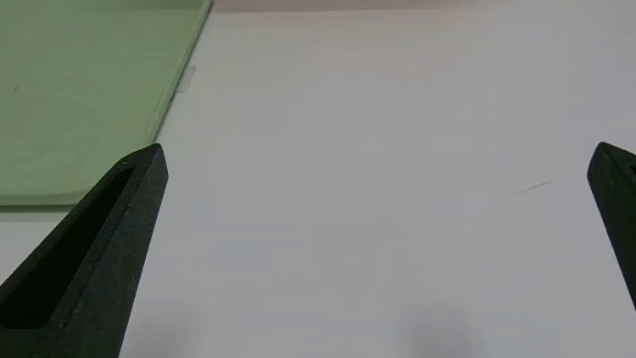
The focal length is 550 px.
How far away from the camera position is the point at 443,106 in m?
0.327

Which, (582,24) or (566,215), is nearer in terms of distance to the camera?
(566,215)

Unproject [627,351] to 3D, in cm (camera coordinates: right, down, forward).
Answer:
(11.6, 6.5, 20.2)

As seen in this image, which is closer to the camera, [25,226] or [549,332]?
[549,332]

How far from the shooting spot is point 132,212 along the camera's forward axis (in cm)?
10.0

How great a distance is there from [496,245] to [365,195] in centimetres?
6.7

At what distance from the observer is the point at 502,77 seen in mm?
349

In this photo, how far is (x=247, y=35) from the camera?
407mm

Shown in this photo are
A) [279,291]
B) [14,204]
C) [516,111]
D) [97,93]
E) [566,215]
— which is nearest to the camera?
[279,291]

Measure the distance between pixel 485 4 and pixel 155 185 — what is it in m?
0.382

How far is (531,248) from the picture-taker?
242 millimetres

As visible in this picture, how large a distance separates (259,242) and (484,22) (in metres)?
0.261

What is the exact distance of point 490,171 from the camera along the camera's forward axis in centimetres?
28.1

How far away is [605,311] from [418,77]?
7.41 inches

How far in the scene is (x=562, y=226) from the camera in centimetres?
25.1

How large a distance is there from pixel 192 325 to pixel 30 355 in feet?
0.514

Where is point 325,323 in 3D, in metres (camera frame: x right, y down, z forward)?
(0.003, 0.057, 0.217)

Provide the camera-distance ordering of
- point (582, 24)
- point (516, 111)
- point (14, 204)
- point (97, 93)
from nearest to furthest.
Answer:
point (14, 204)
point (516, 111)
point (97, 93)
point (582, 24)

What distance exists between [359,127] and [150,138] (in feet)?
0.387

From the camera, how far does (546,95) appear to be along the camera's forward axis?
0.332 metres

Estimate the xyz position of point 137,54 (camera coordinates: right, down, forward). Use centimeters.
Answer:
(-12.5, -8.7, 38.7)

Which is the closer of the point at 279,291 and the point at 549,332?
the point at 549,332

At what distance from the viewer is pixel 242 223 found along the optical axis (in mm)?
262
